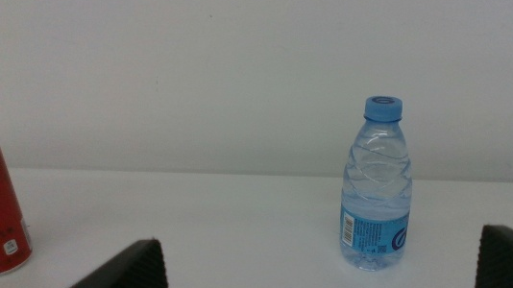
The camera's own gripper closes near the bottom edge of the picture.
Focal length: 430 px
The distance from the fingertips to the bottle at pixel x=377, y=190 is 25.8 cm.
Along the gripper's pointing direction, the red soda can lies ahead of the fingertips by 25.6 cm.
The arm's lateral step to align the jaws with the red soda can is 28.3 cm left.
